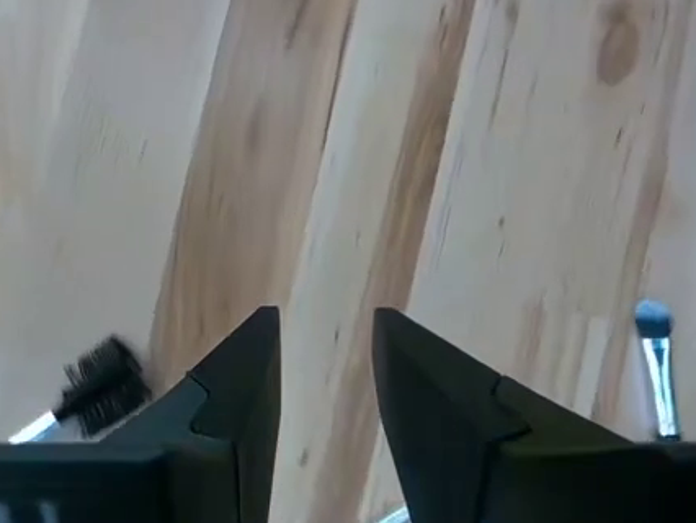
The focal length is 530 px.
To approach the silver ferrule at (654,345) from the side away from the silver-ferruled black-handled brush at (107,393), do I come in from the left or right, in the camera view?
Right
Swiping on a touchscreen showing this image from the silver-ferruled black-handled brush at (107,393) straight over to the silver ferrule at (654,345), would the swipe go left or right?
Right
